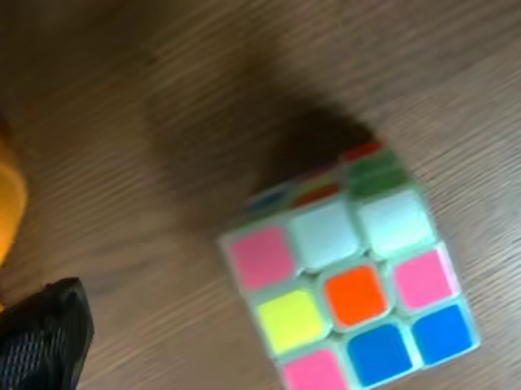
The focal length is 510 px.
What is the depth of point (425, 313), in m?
0.134
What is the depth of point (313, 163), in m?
0.191
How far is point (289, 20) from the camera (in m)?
0.183
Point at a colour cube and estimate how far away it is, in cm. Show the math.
Pixel: (340, 263)
Endpoints: (255, 318), (438, 238)
Apparent span = sqrt((438 - 255)**2 + (318 - 238)**2) = 200 px
True span ~ 5.3 cm
Distance from the camera = focal length * true span / apparent span = 510 * 5.3 / 200 = 13.5 cm
